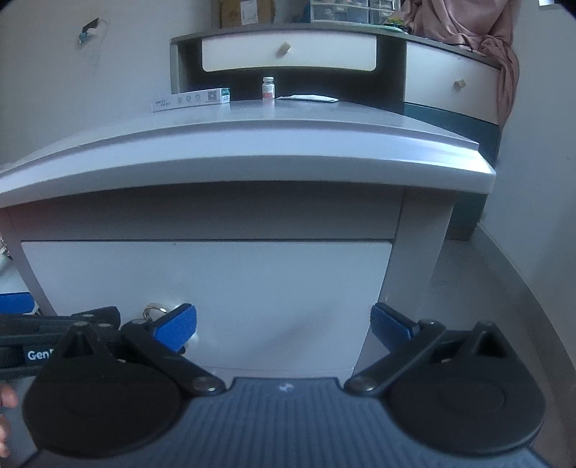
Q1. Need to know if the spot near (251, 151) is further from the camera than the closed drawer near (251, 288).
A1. No.

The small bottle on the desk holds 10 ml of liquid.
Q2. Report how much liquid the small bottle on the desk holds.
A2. The small bottle holds 10 ml of liquid.

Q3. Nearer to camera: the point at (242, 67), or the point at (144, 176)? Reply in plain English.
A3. The point at (144, 176) is closer.

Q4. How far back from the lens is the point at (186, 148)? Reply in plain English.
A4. Roughly 0.115 metres.

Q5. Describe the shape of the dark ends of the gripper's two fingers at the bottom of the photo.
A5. They are rounded, like smooth bulbs.

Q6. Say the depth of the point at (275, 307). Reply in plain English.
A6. Depth: 0.193 metres.

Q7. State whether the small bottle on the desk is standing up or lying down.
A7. Standing upright

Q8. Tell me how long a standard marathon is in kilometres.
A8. A standard marathon is about 42.2 kilometres long.

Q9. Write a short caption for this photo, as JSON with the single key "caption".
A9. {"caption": "A robot gripper in front of a pale desk, with a few small items on top and a pinkish cloth hanging behind"}

